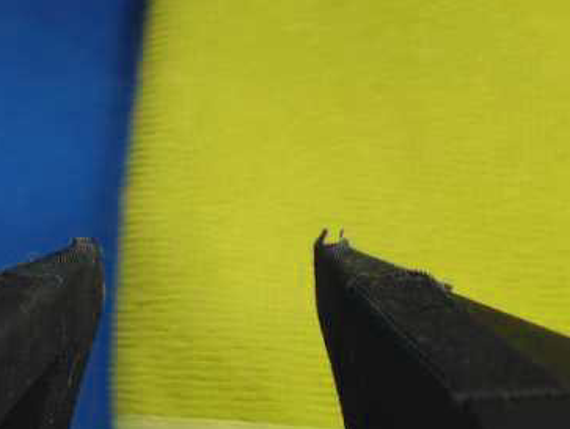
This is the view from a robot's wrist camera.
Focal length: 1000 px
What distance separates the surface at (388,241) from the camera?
About 20.3 centimeters.
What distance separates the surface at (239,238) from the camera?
About 20.1 centimeters.
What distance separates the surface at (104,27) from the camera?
About 22.0 centimeters.
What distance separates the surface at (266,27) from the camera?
About 21.5 centimeters.
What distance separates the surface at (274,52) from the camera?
About 21.3 centimeters.
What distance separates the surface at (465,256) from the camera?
About 20.3 centimeters.
